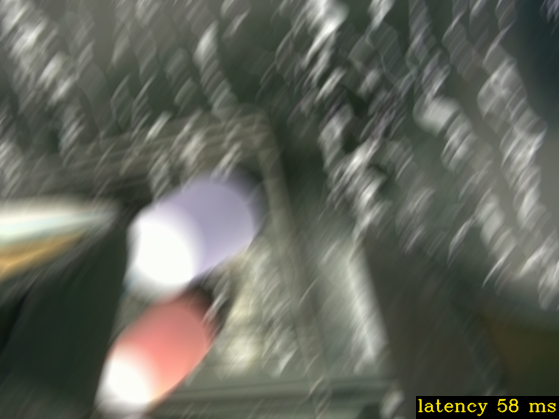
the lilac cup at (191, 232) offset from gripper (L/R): Left: 0.035 meters.
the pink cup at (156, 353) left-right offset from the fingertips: Left: 0.073 meters.
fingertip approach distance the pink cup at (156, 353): 0.020 meters.
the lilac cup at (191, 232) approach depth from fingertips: 0.066 meters.
